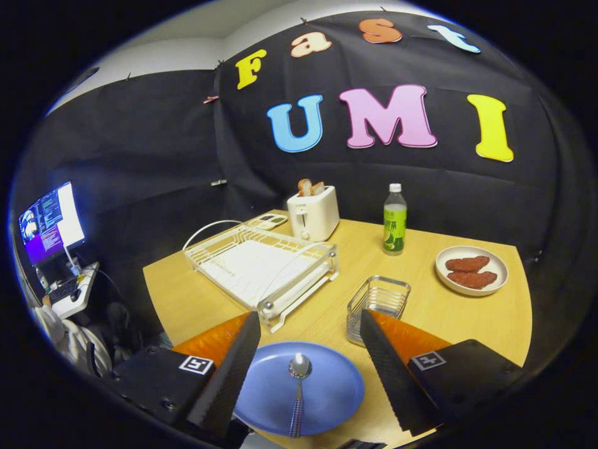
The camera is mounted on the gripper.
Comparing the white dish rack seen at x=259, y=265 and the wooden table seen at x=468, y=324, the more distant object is the white dish rack.
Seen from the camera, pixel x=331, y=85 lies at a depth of 0.632 m.
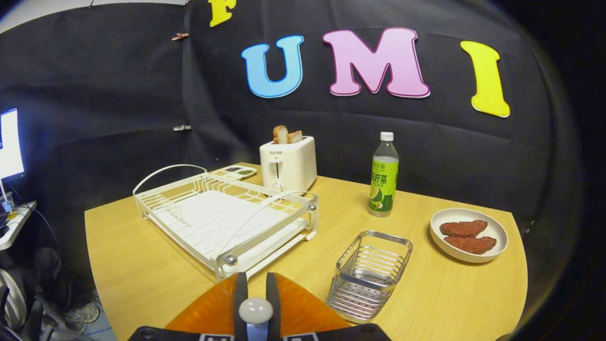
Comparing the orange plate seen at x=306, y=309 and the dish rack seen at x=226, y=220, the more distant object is the dish rack.
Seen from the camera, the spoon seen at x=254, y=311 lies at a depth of 0.081 m.
